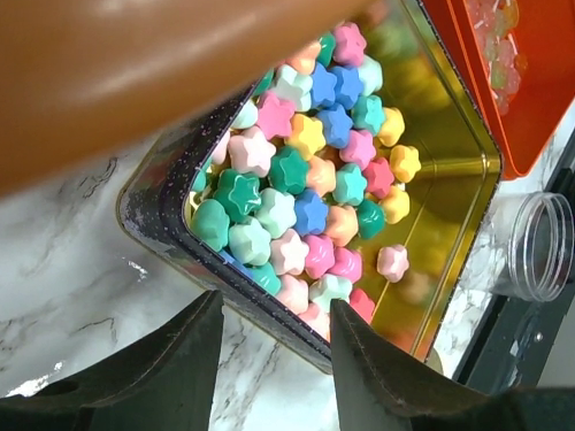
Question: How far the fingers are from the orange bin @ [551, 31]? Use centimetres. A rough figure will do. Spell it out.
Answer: Thirty-eight centimetres.

